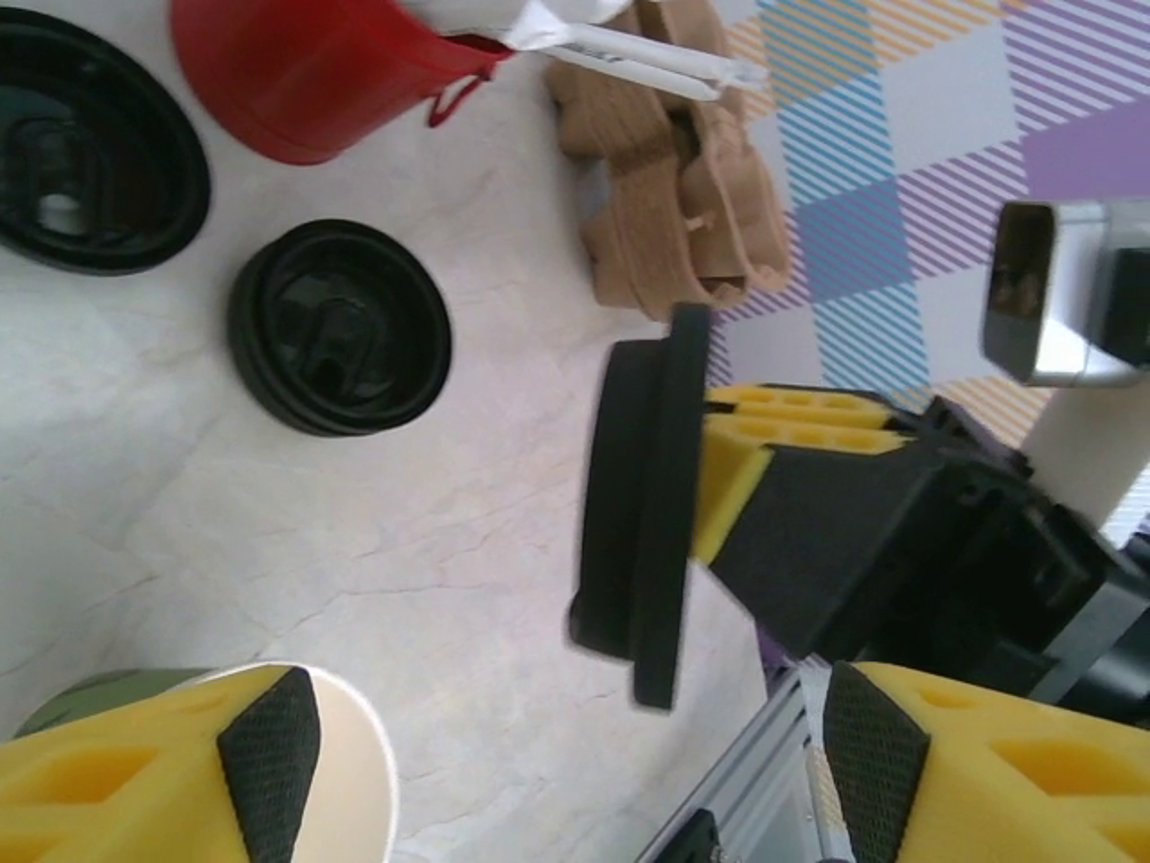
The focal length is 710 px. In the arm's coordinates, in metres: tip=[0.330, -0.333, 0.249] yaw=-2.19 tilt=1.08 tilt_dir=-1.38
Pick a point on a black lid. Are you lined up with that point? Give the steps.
Black lid: pixel (644, 504)
Where the gripper would land if lowered vertically: (20, 645)
Gap right in the picture: about 0.031 m
Gap up in the picture: about 0.031 m
Picture right, in the arm's axes = (cos(yaw), sin(yaw)) = (cos(-2.19), sin(-2.19)) = (-0.580, -0.814)
Picture up, in the arm's axes = (-sin(yaw), cos(yaw)) = (0.814, -0.580)
Move = gap right * picture right + gap up * picture up = 0.031 * (-0.580, -0.814) + 0.031 * (0.814, -0.580) = (0.007, -0.043) m
Goal = tip + move = (0.330, -0.333) + (0.007, -0.043) = (0.337, -0.376) m
Distance to move = sqrt(0.007^2 + (-0.043)^2) = 0.044 m
Lined up (within 0.02 m)? 0.044 >= 0.02, so no
